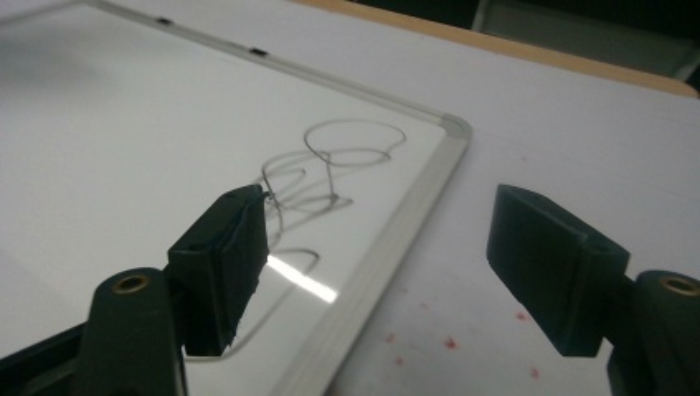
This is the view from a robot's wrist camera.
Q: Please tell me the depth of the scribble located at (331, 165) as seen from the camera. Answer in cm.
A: 22.9cm.
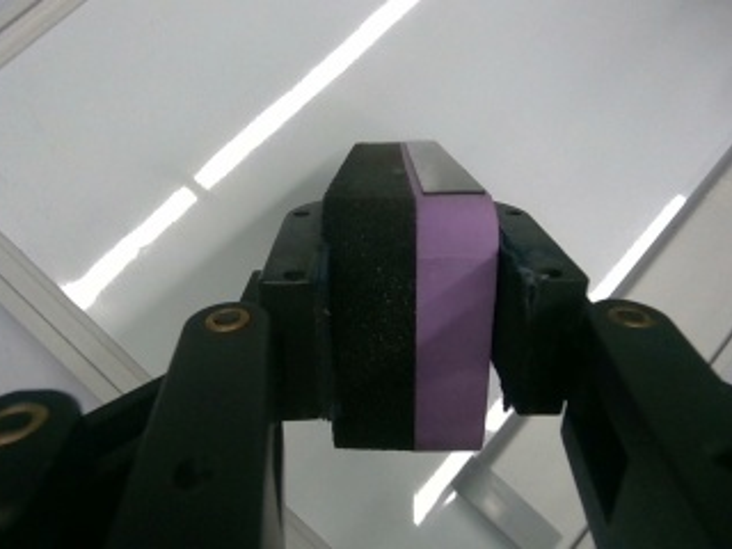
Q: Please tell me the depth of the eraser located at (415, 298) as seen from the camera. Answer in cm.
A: 9.1cm.
